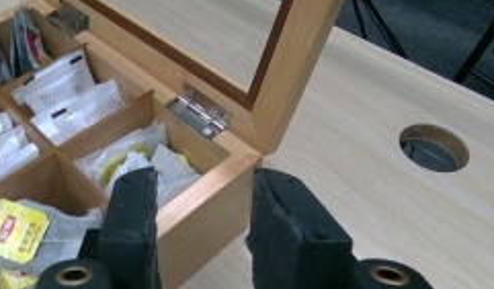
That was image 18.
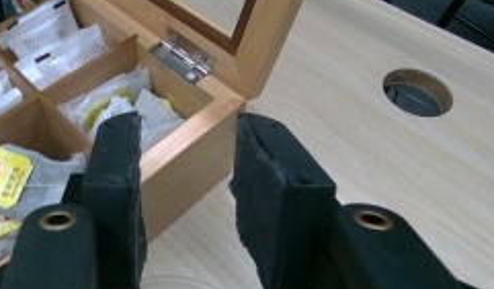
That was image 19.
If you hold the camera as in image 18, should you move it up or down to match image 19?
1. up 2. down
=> 2. down
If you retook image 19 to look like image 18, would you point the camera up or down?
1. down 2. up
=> 2. up
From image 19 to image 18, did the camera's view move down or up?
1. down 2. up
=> 2. up
